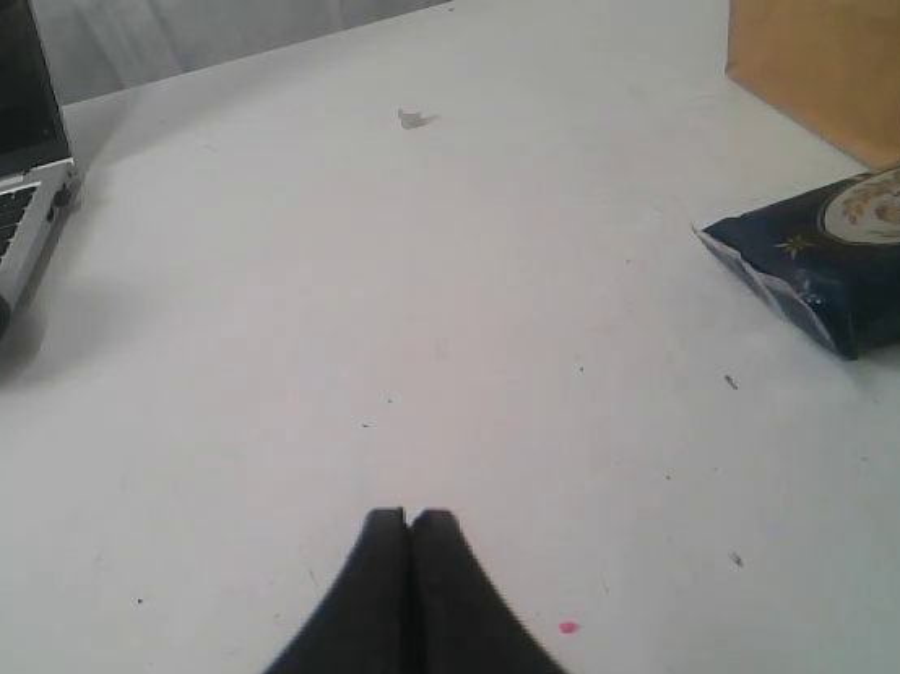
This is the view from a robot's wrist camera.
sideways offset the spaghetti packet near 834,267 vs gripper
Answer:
right by 156 mm
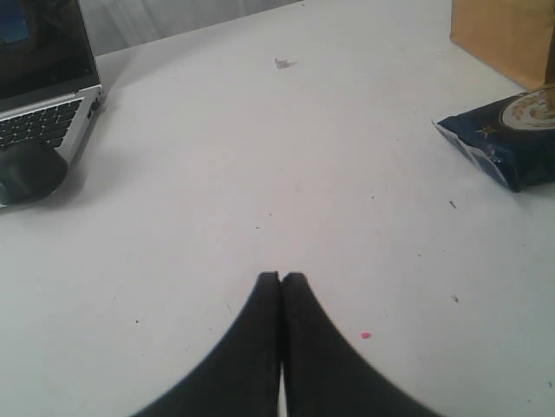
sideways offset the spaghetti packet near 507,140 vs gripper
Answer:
right by 158 mm
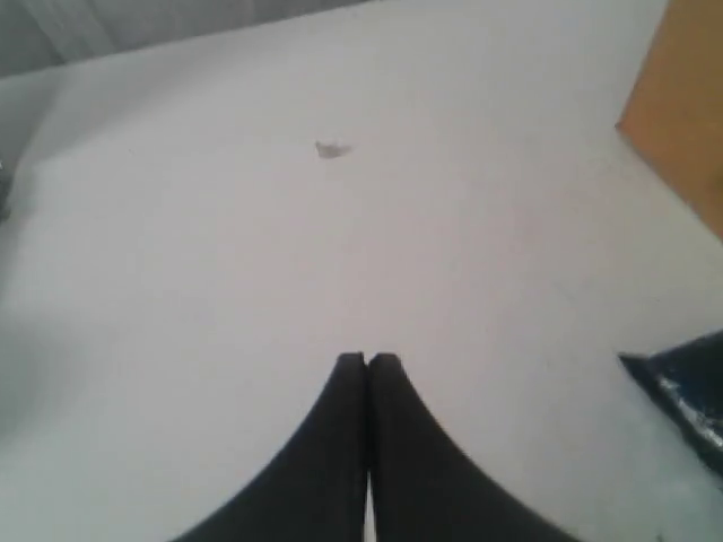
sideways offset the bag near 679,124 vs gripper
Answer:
right by 176 mm
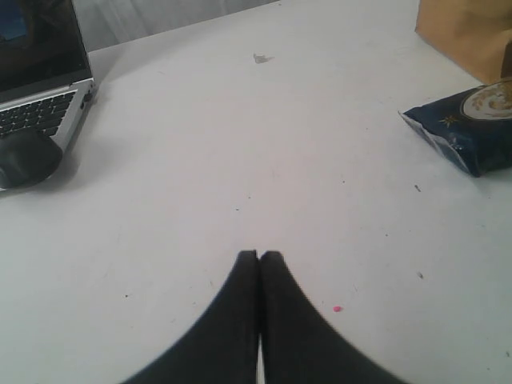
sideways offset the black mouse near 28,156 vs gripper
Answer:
left by 237 mm
